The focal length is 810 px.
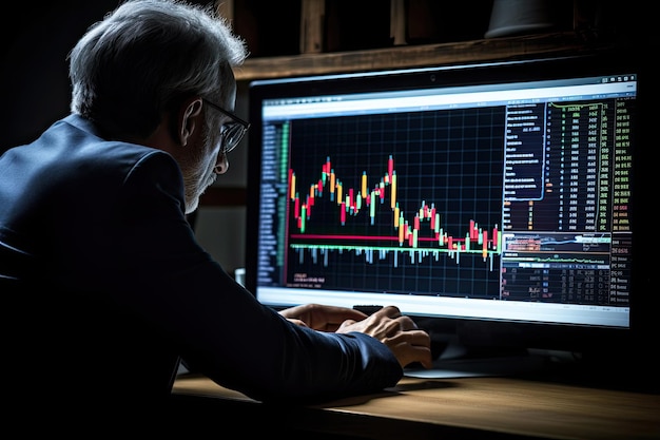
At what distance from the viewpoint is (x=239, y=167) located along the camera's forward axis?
2.11 metres

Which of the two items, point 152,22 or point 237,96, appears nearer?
point 152,22

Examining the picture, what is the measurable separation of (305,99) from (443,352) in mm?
527

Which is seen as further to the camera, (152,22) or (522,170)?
(522,170)

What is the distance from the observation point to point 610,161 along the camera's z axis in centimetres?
125

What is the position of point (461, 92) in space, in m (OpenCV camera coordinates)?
(0.22, -0.22, 1.38)

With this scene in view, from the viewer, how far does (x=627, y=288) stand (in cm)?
124

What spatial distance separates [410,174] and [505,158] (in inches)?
6.8

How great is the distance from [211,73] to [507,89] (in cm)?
49

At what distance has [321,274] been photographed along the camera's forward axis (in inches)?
59.0

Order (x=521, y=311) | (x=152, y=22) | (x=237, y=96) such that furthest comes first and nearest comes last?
(x=237, y=96), (x=521, y=311), (x=152, y=22)

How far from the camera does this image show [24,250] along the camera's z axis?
3.13 ft

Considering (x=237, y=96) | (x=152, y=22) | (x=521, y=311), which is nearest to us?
(x=152, y=22)

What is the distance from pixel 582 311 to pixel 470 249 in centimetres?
21

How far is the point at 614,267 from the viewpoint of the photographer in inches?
49.1

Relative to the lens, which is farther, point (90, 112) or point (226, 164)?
point (226, 164)

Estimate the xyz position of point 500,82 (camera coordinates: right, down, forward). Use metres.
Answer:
(0.28, -0.23, 1.34)

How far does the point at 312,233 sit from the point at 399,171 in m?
0.20

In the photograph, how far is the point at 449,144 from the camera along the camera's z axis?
1.39m

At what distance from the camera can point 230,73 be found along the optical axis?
1.25 m

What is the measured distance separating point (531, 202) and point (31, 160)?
761mm

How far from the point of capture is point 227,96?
1248 mm

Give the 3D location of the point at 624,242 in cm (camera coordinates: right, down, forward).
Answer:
(45, 3, 124)
